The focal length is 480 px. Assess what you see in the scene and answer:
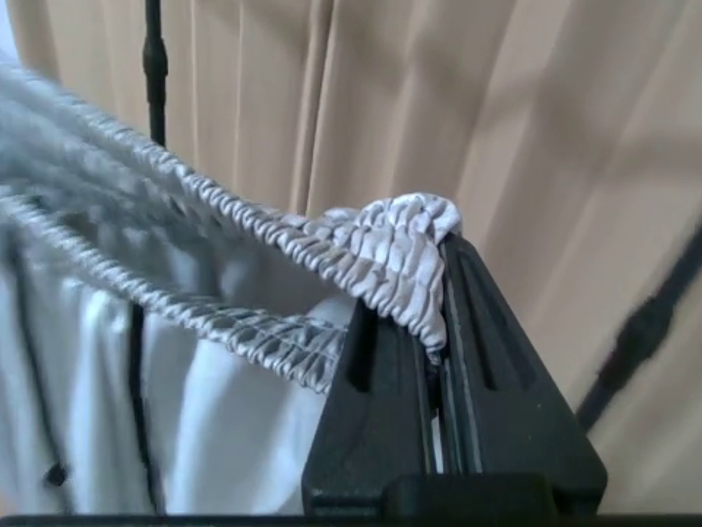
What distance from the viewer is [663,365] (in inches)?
27.24

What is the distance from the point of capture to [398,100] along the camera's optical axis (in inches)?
30.04

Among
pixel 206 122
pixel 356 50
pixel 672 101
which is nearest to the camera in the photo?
pixel 672 101

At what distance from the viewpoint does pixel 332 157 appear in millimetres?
843

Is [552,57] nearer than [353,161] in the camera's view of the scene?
Yes

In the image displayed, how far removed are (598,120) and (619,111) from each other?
0.085ft

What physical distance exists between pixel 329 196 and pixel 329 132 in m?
0.122

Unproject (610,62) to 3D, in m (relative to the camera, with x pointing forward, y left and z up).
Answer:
(0.556, -0.318, 0.246)

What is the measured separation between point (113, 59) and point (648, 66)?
1072 millimetres

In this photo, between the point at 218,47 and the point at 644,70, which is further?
the point at 218,47

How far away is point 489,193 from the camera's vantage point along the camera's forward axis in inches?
29.26

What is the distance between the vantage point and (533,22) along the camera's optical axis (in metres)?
0.598

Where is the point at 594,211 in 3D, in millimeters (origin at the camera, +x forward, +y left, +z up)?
(635, -338, 72)

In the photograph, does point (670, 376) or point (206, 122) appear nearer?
point (670, 376)

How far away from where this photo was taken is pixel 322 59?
77.9 cm

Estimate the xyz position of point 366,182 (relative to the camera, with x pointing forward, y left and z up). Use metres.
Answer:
(0.863, -0.030, 0.146)

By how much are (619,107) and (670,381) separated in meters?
0.433

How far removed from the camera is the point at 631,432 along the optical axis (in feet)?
2.568

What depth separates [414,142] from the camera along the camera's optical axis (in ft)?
2.487

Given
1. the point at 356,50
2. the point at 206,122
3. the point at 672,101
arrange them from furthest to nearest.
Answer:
the point at 206,122, the point at 356,50, the point at 672,101

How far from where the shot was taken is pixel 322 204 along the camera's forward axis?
90.5cm

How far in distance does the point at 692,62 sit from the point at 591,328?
392mm

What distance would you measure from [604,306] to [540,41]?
15.35 inches
